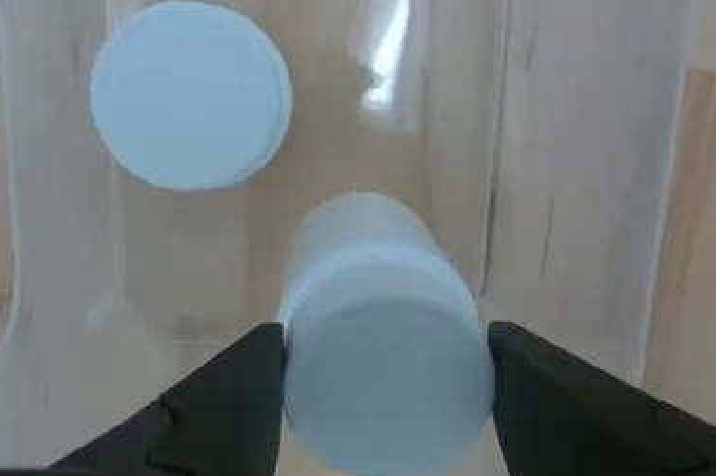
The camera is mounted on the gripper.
distance camera the pill bottle seen at (x=381, y=360)
(in cm) A rough figure will do.
Answer:
10 cm
